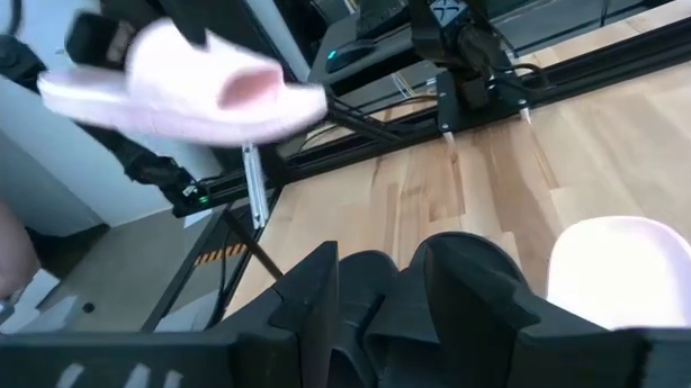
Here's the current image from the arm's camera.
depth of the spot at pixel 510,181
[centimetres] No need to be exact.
about 42 centimeters
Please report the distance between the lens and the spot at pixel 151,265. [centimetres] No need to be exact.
about 283 centimeters
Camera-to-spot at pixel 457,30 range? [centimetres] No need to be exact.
about 45 centimeters
